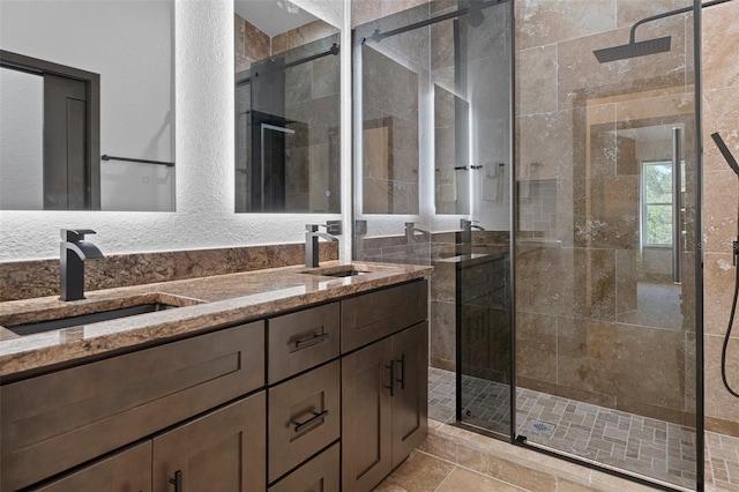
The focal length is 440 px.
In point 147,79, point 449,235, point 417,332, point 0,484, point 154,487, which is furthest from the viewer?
point 449,235

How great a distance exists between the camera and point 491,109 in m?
2.20

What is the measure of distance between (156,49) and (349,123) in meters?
1.17

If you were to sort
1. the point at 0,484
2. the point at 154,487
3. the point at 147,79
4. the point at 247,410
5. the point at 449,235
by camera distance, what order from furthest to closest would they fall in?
the point at 449,235, the point at 147,79, the point at 247,410, the point at 154,487, the point at 0,484

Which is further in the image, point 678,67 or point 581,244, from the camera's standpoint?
point 581,244

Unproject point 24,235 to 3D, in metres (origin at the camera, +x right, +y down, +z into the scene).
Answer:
(-1.04, -0.03, 1.31)

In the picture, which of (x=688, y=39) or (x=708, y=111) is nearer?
(x=688, y=39)

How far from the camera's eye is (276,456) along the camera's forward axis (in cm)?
127

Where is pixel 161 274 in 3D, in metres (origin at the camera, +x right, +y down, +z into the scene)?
(-0.78, 0.11, 1.62)

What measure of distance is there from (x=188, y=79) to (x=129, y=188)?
0.52 m

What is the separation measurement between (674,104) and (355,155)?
1.57 m

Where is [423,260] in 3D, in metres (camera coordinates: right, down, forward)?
(0.31, 0.08, 2.55)

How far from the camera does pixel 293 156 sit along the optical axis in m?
2.22

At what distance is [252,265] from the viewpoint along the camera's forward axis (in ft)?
6.49

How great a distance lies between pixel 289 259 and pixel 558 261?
52.9 inches

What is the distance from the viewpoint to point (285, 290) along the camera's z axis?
1.44 m

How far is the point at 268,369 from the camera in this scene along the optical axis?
1.26 meters

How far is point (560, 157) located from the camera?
7.09 ft

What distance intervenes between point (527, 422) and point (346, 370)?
3.51 ft

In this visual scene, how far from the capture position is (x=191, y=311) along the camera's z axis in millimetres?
1088

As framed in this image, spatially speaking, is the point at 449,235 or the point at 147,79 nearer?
the point at 147,79

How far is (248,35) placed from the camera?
78.3 inches

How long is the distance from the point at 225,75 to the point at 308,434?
1493mm
